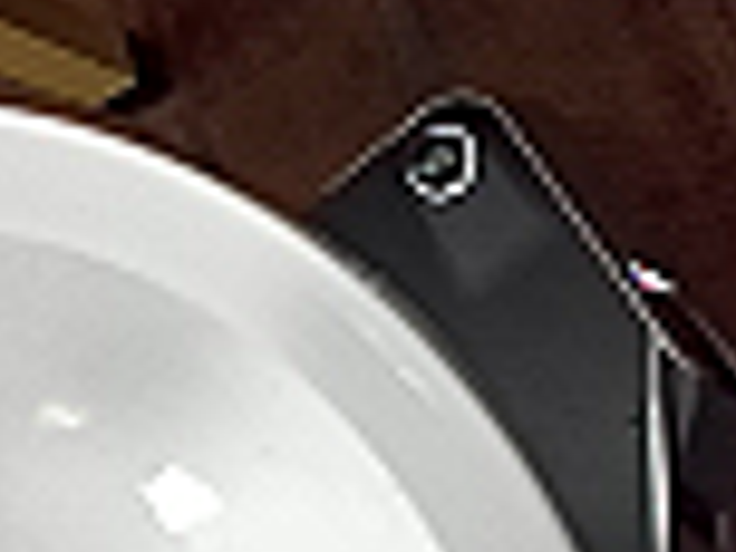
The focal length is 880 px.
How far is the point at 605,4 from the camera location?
0.866m

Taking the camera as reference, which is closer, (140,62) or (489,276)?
(489,276)

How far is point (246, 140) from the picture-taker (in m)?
1.069

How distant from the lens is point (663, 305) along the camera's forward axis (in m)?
0.568

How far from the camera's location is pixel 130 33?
46.34 inches

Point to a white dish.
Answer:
[24,469]

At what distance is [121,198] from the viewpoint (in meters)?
0.157

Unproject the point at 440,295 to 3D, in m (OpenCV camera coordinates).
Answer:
(0.051, 0.014, 0.617)

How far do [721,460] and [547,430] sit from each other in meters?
0.118

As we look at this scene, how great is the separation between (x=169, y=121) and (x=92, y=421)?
99.8 cm

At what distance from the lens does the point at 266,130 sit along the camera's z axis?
105.5 centimetres

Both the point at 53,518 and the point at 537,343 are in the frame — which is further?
the point at 537,343

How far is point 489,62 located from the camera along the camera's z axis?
922mm

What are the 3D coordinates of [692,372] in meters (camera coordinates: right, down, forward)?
(0.197, 0.059, 0.529)

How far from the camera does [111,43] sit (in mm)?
1060

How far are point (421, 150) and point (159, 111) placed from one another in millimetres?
607

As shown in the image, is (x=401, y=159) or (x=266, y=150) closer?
(x=401, y=159)

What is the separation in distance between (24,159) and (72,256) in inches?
0.77
